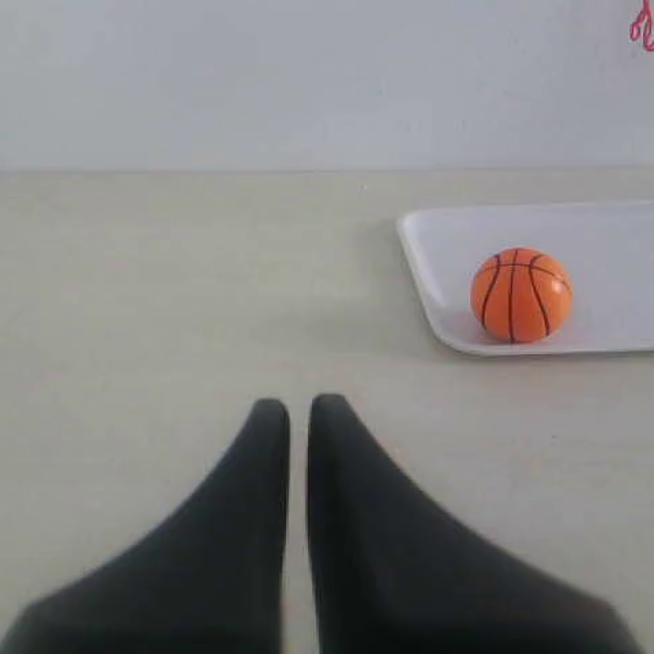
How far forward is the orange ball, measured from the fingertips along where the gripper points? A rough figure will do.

approximately 11 in

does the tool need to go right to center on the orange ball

yes

